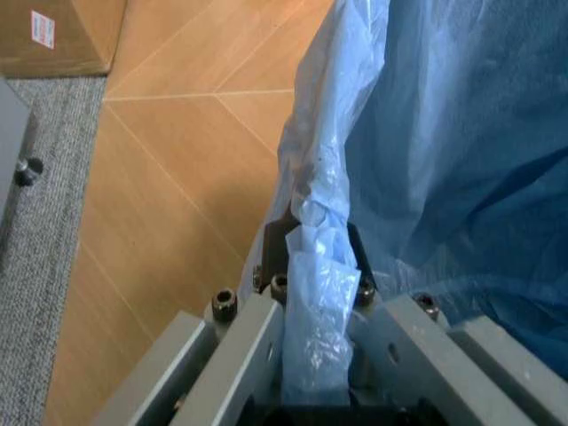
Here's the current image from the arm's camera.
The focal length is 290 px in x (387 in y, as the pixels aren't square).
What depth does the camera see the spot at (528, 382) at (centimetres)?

6.3 centimetres

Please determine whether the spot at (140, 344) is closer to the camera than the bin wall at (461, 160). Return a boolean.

false

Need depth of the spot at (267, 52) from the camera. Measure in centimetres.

56.2 centimetres

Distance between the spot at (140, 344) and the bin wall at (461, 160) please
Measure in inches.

15.7 inches

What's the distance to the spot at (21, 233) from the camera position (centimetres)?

42.0 centimetres

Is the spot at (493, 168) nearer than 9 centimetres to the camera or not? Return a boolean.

false

